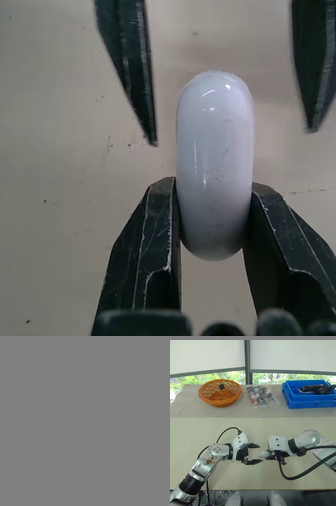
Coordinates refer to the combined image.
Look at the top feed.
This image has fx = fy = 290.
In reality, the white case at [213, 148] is 0.8 inches wide.
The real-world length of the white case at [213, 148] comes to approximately 2.0 inches.
